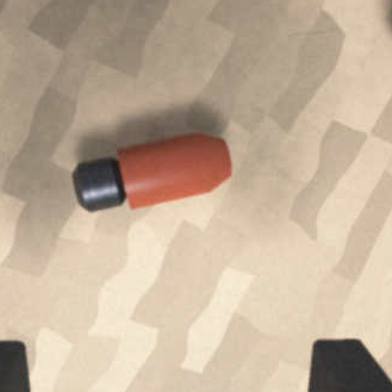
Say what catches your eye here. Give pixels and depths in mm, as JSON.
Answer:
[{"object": "plug", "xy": [154, 173], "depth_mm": 113}]

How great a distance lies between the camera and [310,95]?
0.138 m

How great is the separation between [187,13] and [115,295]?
0.092 metres

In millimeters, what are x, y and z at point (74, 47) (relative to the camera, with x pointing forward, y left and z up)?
(124, 37, 45)

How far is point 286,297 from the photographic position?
142 millimetres

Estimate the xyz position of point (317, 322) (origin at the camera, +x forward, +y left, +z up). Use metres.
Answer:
(0.145, -0.043, -0.044)

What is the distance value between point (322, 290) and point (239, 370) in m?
0.040

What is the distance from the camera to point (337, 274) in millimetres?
145

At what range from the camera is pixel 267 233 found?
13.9 cm

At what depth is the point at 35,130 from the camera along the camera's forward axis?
0.124m

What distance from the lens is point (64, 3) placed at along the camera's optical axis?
4.84 inches

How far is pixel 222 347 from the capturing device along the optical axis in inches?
5.52

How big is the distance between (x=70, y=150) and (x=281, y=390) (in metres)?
0.110

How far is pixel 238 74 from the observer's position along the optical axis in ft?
0.437

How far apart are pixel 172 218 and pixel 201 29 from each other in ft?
0.198
